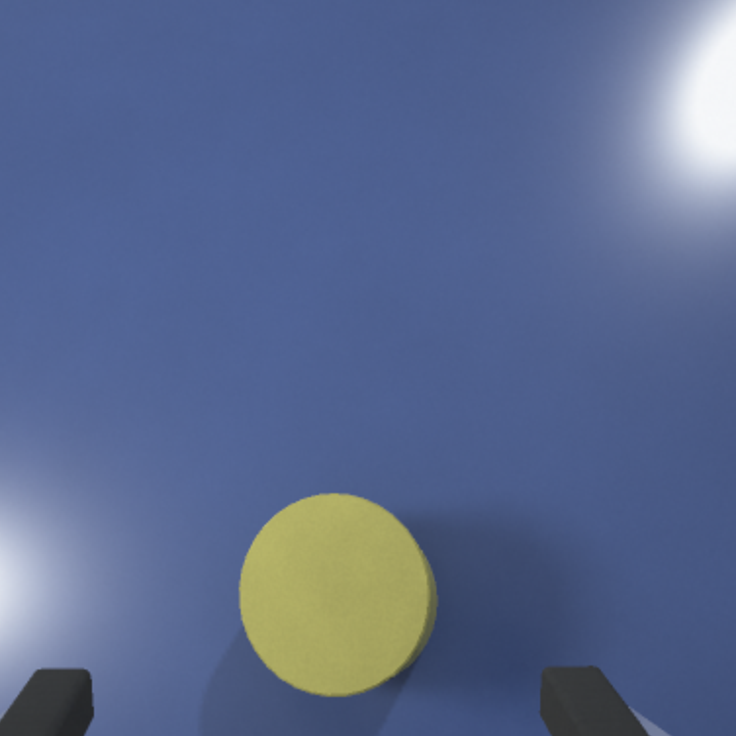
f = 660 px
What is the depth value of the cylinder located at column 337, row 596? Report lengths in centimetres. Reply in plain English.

It's 14.3 centimeters away.

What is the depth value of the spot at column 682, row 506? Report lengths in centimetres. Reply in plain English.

It's 17.1 centimeters away.

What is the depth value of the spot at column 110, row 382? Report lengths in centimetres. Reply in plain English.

It's 20.8 centimeters away.

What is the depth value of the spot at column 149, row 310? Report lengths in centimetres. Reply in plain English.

It's 21.5 centimeters away.

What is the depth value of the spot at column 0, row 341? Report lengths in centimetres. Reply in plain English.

It's 22.0 centimeters away.

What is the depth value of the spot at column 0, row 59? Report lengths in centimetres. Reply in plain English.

It's 27.3 centimeters away.

